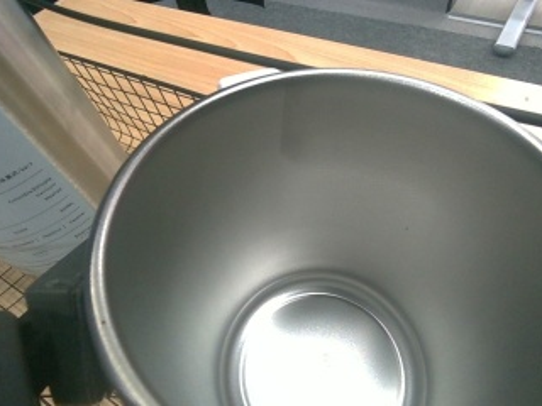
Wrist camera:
Q: Check if the point at (x=222, y=61) is closer to camera than the cup at (x=5, y=153).
[A] No [B] Yes
A: A
Q: Is the point at (x=287, y=17) out past 100 inches from the camera?
[A] No [B] Yes
A: A
Q: the camera and the point at (x=390, y=51) less than 36 inches apart?
[A] Yes [B] No
A: B
Q: How far is the point at (x=368, y=54) from me, looking through this camera?
[A] 7.8 inches [B] 12.9 inches
A: B
Q: How far off is the point at (x=420, y=43) from whoever took this picture?
[A] 54.1 inches [B] 34.9 inches
A: A
Q: What is the distance between the camera and the point at (x=248, y=38)?
[A] 14.8 inches [B] 31.6 inches
A: A
Q: Quick one: depth of the point at (x=486, y=29)?
[A] 79.1 inches [B] 24.7 inches [C] 53.6 inches [D] 36.4 inches
A: C
